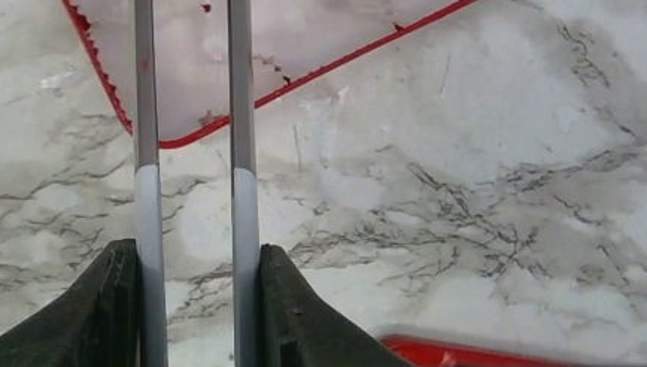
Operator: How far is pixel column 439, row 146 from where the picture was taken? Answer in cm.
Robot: 34.5
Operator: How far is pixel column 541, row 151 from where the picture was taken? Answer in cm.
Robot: 35.6
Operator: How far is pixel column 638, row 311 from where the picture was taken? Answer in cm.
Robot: 37.9
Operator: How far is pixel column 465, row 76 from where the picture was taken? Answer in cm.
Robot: 34.3
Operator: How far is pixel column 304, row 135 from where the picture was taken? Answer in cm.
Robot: 33.0
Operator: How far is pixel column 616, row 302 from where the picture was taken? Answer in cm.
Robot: 37.5
